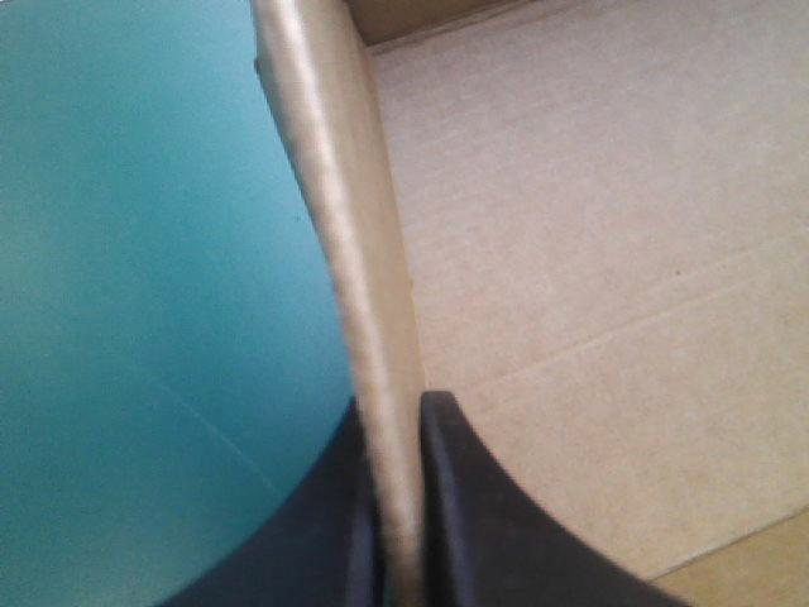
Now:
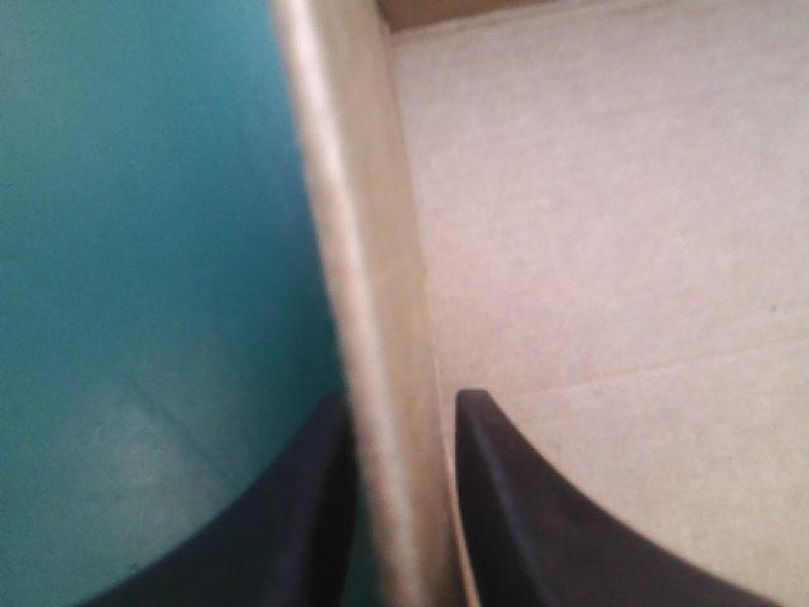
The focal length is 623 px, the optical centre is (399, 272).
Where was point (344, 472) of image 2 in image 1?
on the gripper
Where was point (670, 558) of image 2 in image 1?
on the gripper
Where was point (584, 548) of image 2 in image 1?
on the gripper
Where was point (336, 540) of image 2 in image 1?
on the gripper
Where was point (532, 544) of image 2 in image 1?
on the gripper
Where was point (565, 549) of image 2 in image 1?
on the gripper
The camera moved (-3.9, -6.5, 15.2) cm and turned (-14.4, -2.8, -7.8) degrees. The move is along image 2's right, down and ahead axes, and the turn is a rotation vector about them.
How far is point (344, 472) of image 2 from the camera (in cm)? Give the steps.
Same point in image 1: it moves with the camera, so can't triangulate
Depth ≈ 10.3 cm
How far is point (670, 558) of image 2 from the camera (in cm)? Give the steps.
Same point in image 1: it moves with the camera, so can't triangulate
Depth ≈ 6.6 cm
